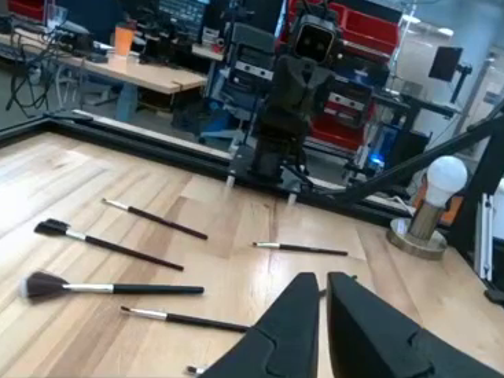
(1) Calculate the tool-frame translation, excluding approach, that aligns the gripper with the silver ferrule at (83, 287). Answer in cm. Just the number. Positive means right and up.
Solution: (-18.4, -13.2)
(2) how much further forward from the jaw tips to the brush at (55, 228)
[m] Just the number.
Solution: 0.328
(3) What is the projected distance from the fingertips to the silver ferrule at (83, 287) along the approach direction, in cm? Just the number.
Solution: 24.2
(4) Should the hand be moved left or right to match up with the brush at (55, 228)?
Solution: left
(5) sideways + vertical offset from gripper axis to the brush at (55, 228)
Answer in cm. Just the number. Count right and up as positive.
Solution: (-24.7, -11.1)
